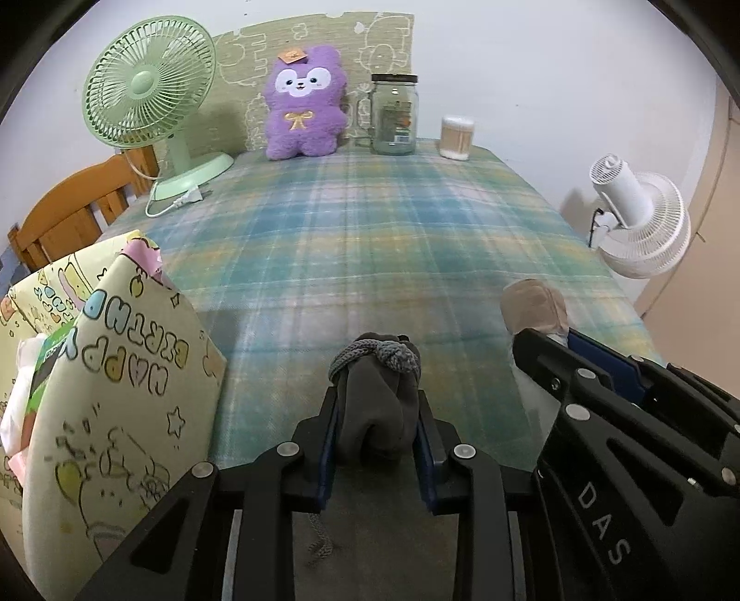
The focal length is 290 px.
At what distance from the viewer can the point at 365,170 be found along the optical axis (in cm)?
34.8

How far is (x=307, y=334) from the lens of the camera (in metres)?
0.170

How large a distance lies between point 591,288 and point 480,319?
0.136 meters

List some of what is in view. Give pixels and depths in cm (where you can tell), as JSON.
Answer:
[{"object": "white fan", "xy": [643, 222]}, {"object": "cotton-swab tub", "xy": [457, 137], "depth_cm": 37.3}, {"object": "green desk fan", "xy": [153, 97]}, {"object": "plaid table", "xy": [370, 231], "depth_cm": 24.3}, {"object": "glass jar", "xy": [393, 116]}, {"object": "purple plush toy", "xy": [303, 102], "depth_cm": 33.2}]

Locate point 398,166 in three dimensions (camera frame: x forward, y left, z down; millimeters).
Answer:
(361, -36, -223)

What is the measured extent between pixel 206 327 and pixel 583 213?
0.870 metres

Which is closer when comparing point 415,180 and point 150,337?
point 150,337

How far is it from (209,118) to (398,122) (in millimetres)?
382

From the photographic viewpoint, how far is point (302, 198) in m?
0.293

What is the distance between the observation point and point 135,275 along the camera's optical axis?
75 millimetres

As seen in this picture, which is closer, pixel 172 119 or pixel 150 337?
pixel 150 337

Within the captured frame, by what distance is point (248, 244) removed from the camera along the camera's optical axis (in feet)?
0.775

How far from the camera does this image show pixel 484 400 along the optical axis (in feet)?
0.465

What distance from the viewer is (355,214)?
26.5 cm

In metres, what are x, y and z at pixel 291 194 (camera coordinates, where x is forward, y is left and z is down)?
(0.302, 0.096, -0.152)

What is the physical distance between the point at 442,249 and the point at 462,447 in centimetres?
18.3

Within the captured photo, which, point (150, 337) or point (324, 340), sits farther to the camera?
point (324, 340)

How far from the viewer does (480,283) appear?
0.200 m
